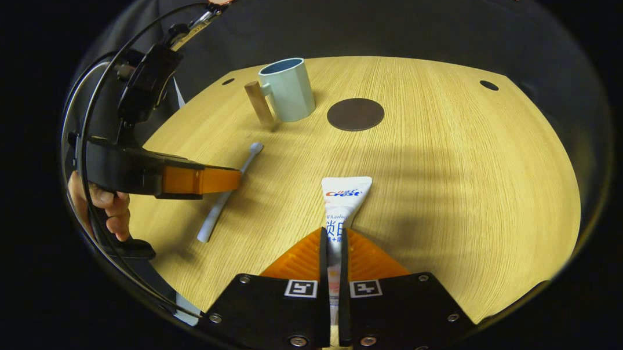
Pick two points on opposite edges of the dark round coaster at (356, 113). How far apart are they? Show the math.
Actual size ≈ 8.8 cm
Edges: (327, 114), (383, 114)
Apparent size = 383 − 327 = 56 px
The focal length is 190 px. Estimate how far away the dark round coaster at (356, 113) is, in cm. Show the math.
Depth = focal length × actual size ÷ apparent size = 190 × 8.8 ÷ 56 = 29.9 cm
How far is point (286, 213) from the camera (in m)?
0.183
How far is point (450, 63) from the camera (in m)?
0.396
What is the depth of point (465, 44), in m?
0.316
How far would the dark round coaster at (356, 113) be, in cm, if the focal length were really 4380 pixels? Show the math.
Depth = focal length × actual size ÷ apparent size = 4380 × 8.8 ÷ 56 = 688.3 cm
